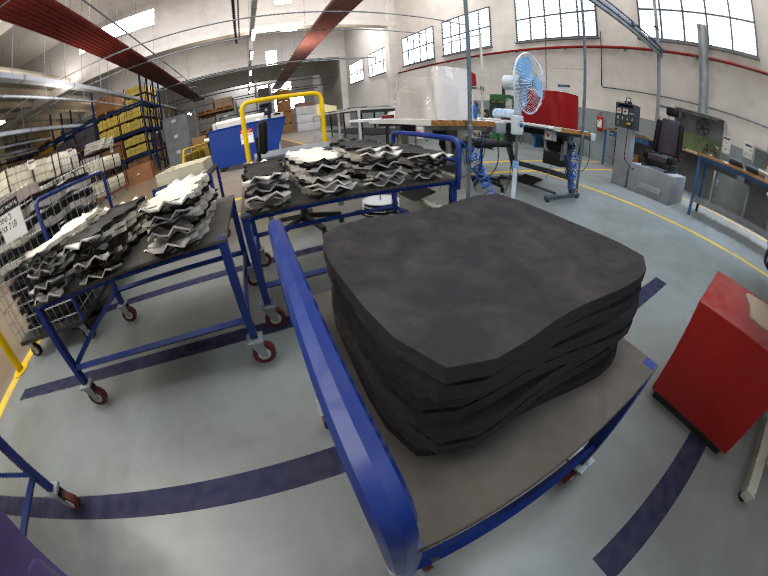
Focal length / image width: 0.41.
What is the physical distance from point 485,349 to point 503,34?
11.030 meters

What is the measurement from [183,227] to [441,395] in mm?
803

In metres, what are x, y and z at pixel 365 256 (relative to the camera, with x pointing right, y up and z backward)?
(-0.023, 0.040, -0.393)

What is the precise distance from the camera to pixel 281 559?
50.0 cm

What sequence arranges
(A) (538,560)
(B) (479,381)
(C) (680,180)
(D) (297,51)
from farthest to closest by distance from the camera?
(D) (297,51), (C) (680,180), (A) (538,560), (B) (479,381)

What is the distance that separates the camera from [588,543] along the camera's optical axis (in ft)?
1.479

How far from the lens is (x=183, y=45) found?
8.528 metres

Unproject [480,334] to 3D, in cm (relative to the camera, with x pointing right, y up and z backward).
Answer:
(8.1, -3.9, -25.0)

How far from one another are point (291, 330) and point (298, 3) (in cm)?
1592.2

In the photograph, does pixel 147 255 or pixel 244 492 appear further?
pixel 147 255

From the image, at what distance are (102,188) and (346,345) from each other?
33.874 ft

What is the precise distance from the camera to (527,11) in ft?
18.827

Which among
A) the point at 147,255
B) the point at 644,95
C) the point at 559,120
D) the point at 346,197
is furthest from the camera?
the point at 644,95

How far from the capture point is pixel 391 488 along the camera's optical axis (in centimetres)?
13.6

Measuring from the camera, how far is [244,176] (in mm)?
1040

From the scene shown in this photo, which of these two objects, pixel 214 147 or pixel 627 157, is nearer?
pixel 627 157

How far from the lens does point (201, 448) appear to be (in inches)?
29.64

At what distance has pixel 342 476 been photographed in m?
0.707

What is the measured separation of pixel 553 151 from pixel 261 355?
3.278m

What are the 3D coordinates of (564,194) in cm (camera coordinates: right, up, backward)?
(183.5, 95.1, -270.3)

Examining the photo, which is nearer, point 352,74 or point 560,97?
point 560,97

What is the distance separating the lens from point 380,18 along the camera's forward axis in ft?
37.127

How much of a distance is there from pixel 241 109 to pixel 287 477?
2.985 m
